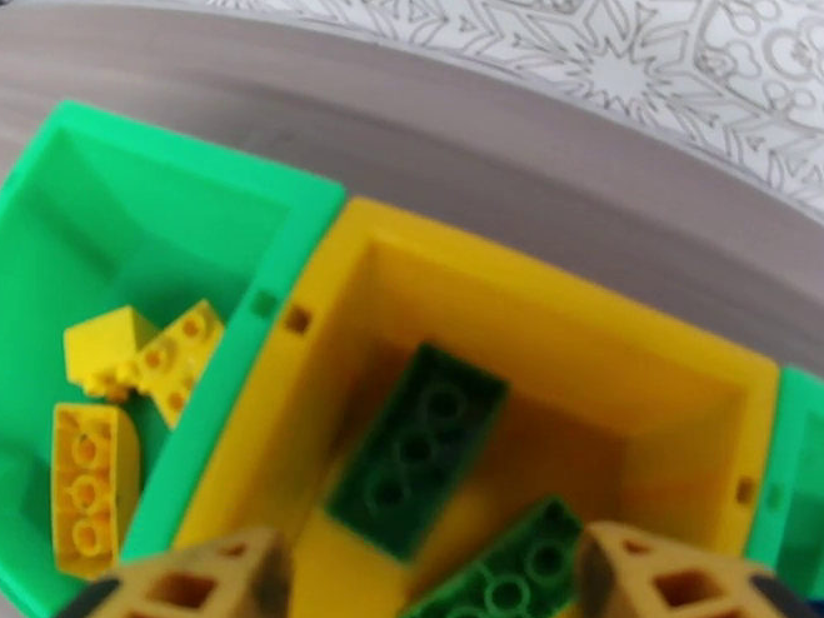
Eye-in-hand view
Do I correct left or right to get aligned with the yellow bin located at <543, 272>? Right.
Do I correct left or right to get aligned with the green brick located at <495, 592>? Right.
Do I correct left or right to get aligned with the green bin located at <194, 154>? Left.
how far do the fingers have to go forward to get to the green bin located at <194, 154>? About 0.074 m.
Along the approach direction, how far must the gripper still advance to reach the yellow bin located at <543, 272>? About 0.051 m.
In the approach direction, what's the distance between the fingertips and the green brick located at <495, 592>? About 0.023 m.
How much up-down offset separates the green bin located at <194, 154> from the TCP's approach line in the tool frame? Up by 0.060 m.
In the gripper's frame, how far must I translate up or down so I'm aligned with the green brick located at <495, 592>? Down by 0.056 m.
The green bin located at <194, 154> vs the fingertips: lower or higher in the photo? Higher.
